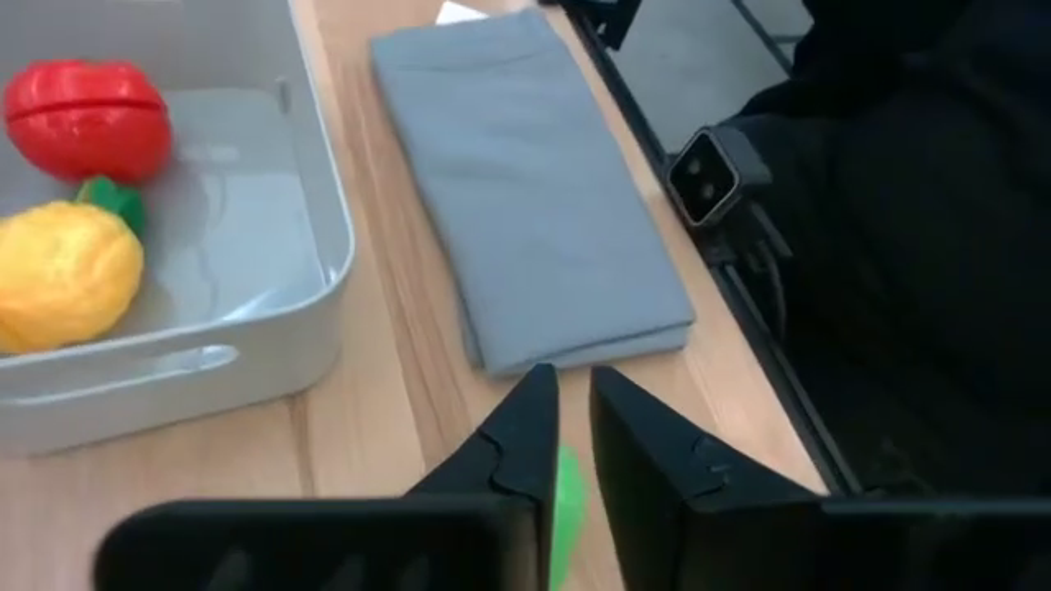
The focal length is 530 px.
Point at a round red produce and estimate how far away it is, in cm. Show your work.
Position in the image: (84, 120)
Edge pixels: (85, 179), (92, 62)
Span in the image = sqrt((92 - 85)^2 + (179 - 62)^2) = 117 px
Physical span: about 4.6 cm
Depth = focal length * physical span / span in the image = 530 * 4.6 / 117 = 20.8 cm
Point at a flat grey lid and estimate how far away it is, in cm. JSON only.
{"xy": [526, 196], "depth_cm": 28.9}
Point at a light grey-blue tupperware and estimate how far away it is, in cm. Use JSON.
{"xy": [197, 370], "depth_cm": 16.4}
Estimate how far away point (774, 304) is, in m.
0.292
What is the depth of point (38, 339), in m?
0.182
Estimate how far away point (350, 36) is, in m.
0.332
